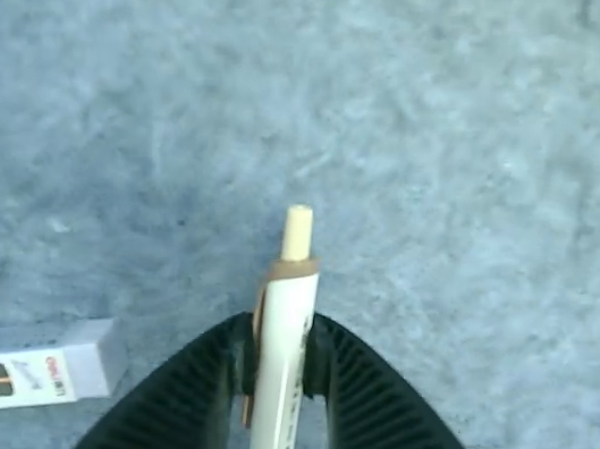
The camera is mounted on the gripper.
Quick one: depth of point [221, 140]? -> About 11.9 cm
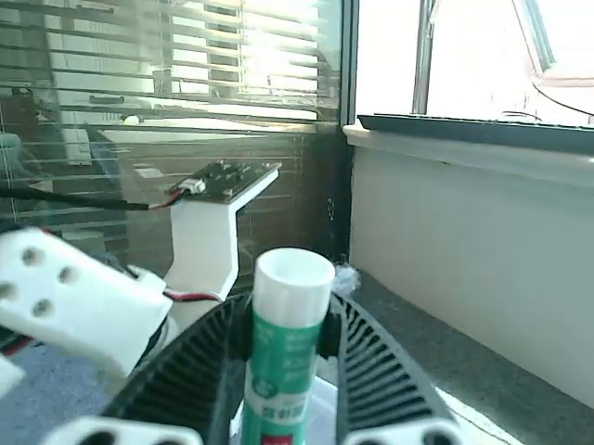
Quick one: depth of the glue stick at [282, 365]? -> About 11.0 cm
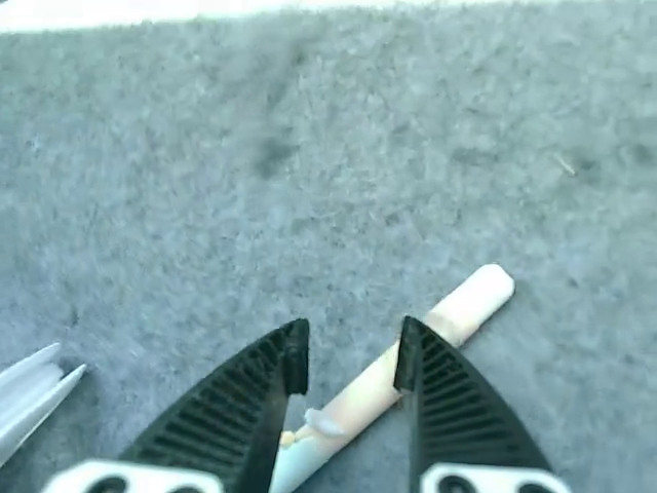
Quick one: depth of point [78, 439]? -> About 18.9 cm
